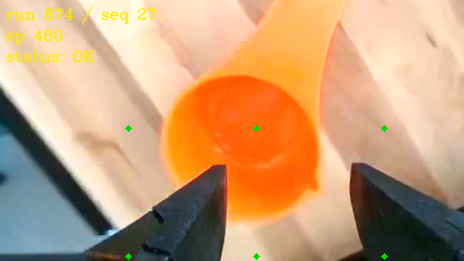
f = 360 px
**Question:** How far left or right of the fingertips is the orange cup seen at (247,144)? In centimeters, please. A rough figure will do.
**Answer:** left 2

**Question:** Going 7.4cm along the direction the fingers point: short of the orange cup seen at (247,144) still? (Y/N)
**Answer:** Y.

